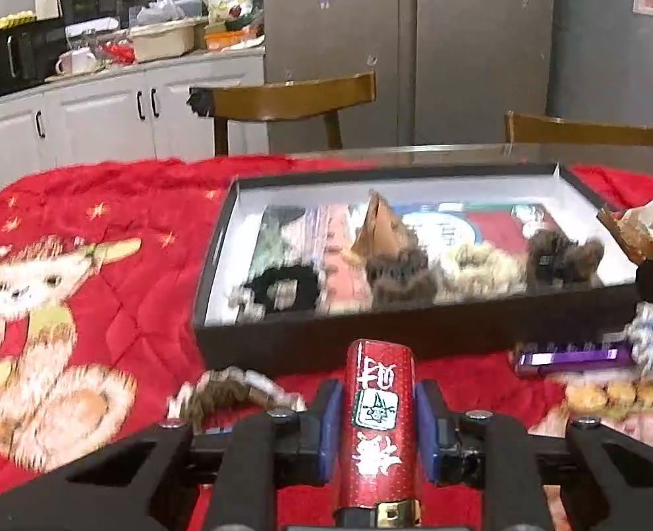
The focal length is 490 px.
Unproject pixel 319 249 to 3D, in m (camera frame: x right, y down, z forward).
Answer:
(-0.006, -0.013, 0.398)

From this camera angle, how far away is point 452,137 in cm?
155.4

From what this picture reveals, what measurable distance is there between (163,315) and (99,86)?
5.631ft

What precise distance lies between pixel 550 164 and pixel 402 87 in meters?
1.104

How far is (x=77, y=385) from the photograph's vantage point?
0.926 feet

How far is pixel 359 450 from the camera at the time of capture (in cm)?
11.7

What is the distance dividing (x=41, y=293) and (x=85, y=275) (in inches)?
1.79

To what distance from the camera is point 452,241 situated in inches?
15.70

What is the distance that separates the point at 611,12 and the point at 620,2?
0.054m

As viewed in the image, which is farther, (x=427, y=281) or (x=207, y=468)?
(x=427, y=281)

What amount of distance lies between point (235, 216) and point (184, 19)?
170.7 cm

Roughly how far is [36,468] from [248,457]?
0.221m

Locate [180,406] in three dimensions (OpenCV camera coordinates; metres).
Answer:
(-0.080, 0.074, 0.251)

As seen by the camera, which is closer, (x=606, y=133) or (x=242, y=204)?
(x=242, y=204)

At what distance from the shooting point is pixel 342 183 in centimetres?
46.2

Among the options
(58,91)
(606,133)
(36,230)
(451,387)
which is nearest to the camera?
(451,387)

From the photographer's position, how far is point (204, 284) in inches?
12.31

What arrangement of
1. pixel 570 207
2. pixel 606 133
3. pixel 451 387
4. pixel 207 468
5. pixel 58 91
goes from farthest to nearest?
pixel 58 91 > pixel 606 133 > pixel 570 207 > pixel 451 387 > pixel 207 468

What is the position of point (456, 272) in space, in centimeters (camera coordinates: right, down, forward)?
(8.9, 0.4, 32.9)

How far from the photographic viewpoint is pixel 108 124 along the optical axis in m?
1.768

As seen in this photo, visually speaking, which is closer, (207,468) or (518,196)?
(207,468)

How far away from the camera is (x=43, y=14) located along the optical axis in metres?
1.829

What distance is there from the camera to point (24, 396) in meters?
0.273
